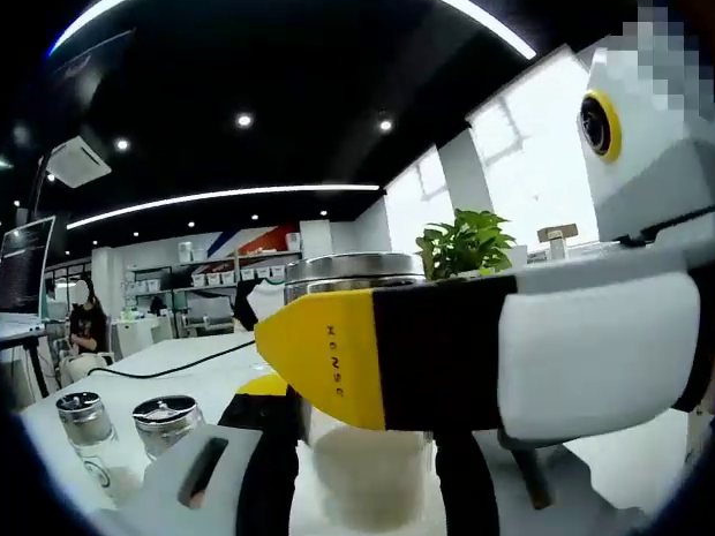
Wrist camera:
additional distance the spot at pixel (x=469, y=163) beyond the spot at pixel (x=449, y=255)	1.63 m
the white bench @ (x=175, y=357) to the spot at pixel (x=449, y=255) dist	0.96 m
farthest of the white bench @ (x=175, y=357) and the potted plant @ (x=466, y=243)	The potted plant
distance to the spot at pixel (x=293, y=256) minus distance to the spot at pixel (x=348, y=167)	1.26 m
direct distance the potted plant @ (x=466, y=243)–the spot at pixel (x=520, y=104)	2.22 m
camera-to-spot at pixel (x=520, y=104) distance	1.63 m
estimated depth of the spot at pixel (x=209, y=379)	0.36 m
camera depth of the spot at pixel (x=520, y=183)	1.94 m
